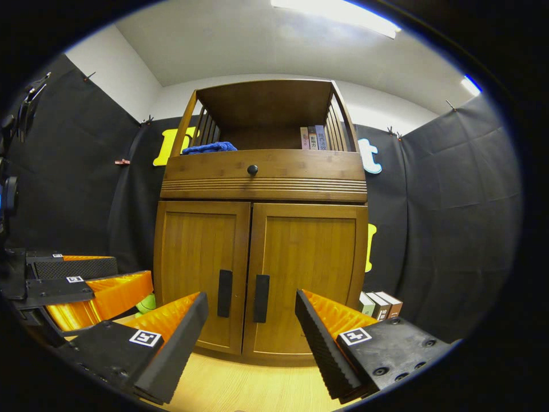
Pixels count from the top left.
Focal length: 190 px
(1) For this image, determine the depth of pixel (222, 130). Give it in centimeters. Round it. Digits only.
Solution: 94
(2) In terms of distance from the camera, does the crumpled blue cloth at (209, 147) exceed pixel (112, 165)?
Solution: No.
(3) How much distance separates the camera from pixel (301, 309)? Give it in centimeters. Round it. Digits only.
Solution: 12
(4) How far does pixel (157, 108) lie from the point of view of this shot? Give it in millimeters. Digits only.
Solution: 1532
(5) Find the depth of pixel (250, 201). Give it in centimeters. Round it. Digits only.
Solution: 44
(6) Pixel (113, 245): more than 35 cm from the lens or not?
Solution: Yes.
